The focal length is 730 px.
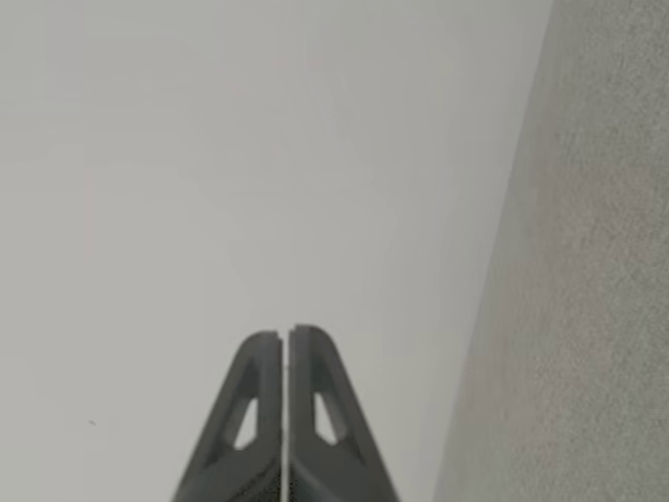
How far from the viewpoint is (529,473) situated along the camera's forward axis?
36.1 cm

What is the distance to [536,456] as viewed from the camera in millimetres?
353

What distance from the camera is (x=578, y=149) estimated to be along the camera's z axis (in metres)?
0.320

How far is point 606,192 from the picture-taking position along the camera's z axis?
11.43 inches

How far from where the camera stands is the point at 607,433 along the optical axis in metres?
0.282
